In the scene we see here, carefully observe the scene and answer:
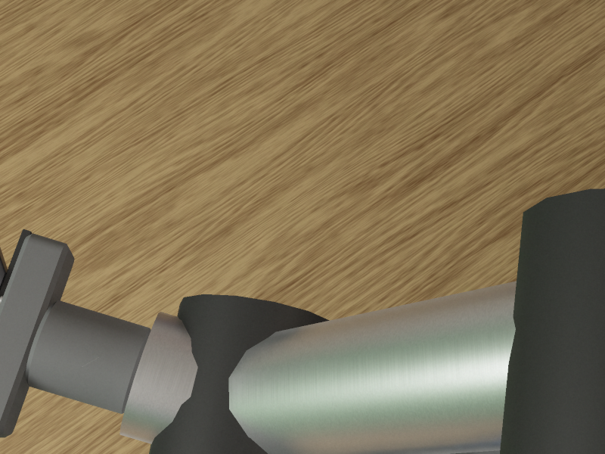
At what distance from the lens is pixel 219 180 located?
1.86m

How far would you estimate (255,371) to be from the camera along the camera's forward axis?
56.5 centimetres

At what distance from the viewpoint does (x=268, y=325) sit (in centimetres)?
59.0

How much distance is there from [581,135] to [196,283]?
0.81 metres

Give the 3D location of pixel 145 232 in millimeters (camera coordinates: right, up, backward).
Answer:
(-301, -11, -1833)

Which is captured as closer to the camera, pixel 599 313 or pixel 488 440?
pixel 599 313

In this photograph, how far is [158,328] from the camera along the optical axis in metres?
0.60

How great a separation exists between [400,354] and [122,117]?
150.5 centimetres

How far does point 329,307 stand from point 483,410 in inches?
52.59

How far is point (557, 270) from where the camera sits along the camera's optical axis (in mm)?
420

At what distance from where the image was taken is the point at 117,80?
6.337 ft

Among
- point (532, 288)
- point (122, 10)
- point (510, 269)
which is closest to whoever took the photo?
point (532, 288)

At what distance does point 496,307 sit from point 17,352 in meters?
0.31

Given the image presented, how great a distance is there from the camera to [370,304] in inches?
70.40

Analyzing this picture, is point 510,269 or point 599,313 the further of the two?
point 510,269

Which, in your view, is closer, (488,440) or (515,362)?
(515,362)

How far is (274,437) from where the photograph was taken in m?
0.56

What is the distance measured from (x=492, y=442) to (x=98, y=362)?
254 mm

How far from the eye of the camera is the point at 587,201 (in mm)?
420

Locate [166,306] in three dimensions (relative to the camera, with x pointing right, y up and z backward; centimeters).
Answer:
(-25.4, -14.8, -178.9)

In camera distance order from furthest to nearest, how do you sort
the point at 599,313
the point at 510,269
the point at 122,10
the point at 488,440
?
the point at 122,10, the point at 510,269, the point at 488,440, the point at 599,313

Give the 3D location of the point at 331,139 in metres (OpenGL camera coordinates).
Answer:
(0.058, 0.173, -1.891)

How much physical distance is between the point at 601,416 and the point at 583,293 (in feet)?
0.17
